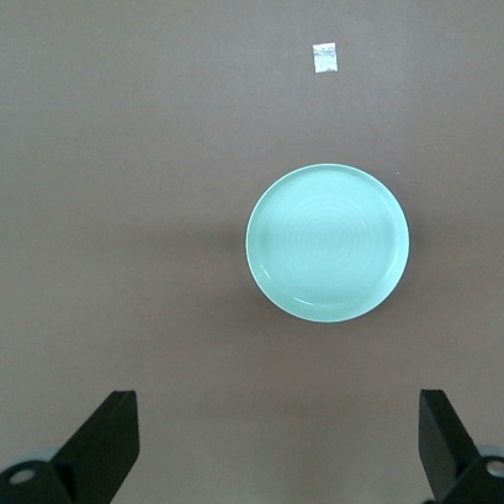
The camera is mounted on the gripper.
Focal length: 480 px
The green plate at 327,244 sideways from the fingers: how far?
right: 0.030 metres
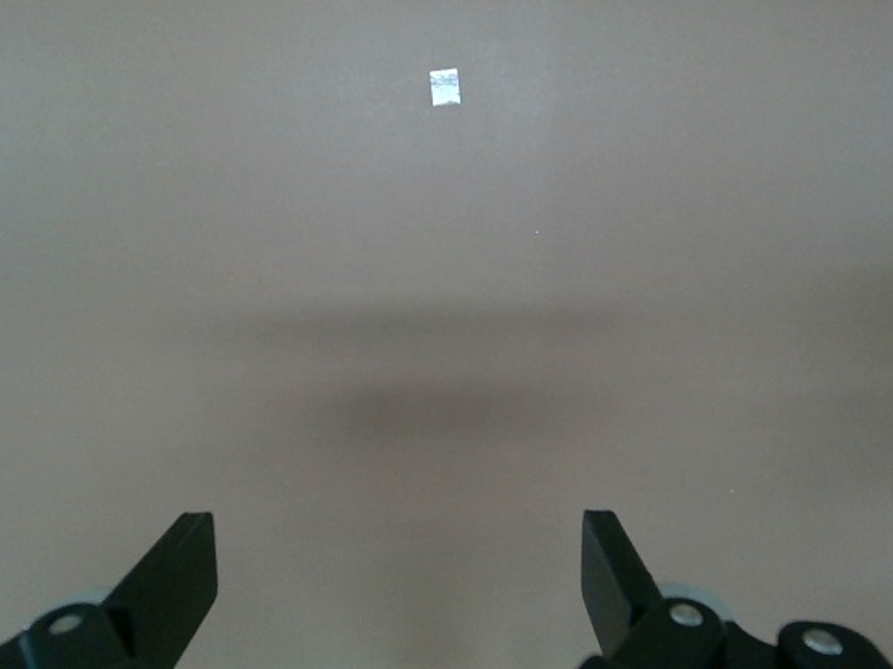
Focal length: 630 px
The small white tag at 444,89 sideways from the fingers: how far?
right: 0.016 metres
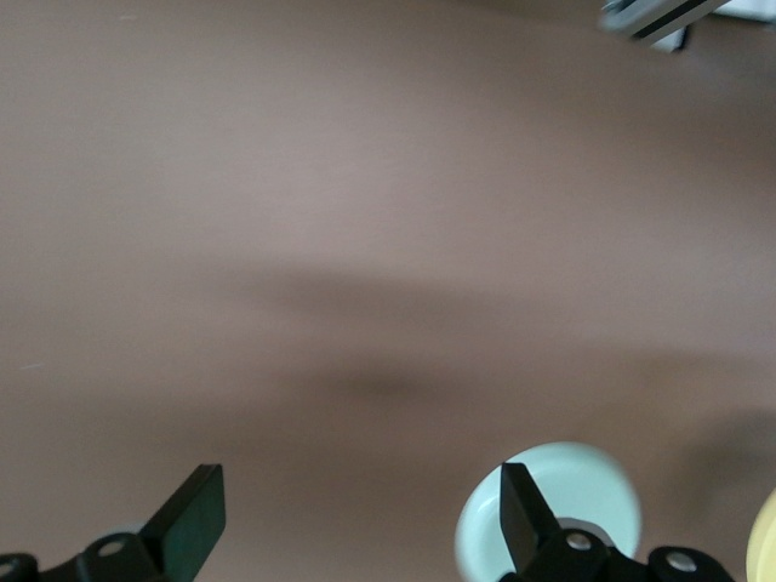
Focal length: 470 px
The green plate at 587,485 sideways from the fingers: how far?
right: 0.197 metres
